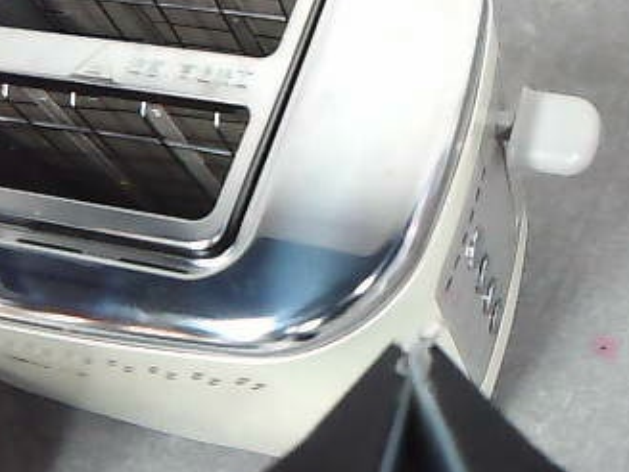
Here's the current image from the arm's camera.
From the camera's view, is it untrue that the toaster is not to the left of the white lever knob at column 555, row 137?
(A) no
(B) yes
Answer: (B) yes
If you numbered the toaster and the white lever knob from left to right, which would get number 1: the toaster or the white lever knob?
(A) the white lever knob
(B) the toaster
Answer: (B) the toaster
